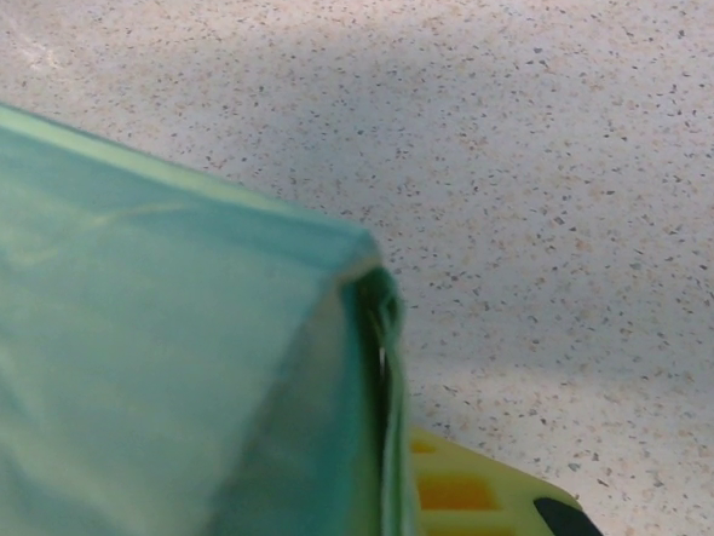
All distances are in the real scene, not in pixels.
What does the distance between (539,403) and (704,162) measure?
14.2 centimetres

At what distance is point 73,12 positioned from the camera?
15.21 inches

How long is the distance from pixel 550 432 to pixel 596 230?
98mm

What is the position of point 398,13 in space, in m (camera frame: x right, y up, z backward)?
(0.027, 0.162, -0.301)

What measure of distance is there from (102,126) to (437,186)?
0.244 m

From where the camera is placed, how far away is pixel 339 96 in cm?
29.1

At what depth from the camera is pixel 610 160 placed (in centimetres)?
23.7

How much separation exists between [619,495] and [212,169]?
10.76 inches

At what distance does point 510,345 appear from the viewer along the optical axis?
0.722 ft

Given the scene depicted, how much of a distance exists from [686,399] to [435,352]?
0.107 meters

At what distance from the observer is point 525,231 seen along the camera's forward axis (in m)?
0.236

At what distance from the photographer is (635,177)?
0.231 m

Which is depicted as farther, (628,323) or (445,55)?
(445,55)

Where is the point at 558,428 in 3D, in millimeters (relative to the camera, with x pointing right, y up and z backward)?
(88, -70, -204)

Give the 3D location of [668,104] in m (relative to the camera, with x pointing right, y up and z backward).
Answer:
(0.159, 0.083, -0.238)

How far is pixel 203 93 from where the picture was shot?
320 millimetres

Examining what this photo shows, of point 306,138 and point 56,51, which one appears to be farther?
point 56,51

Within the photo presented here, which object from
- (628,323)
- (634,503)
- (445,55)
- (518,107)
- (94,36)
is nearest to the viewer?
(634,503)

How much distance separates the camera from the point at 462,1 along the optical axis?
292mm

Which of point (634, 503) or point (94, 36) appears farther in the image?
point (94, 36)

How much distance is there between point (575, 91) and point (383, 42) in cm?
11.9

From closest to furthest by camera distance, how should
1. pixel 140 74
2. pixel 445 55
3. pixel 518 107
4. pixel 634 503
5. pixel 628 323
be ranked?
pixel 634 503 < pixel 628 323 < pixel 518 107 < pixel 445 55 < pixel 140 74

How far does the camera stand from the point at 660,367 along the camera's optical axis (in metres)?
0.202
